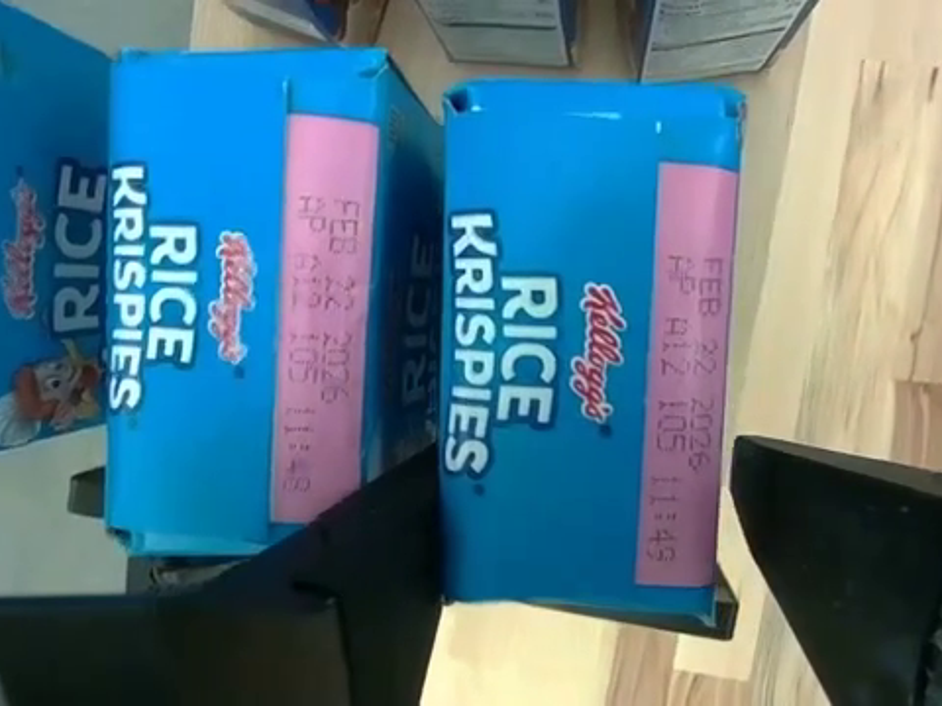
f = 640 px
Question: Robot, how far forward along the gripper's axis is the blue cereal box near (4, 81) from your fingertips?
Answer: 2.1 cm

Question: Which one, up or down in the camera frame, makes the tool point straight at the blue cereal box near (4, 81)?
a. down
b. up
Answer: b. up

Question: The blue cereal box near (4, 81) sits on which side of the fingers, left or right?
a. right
b. left
Answer: b. left

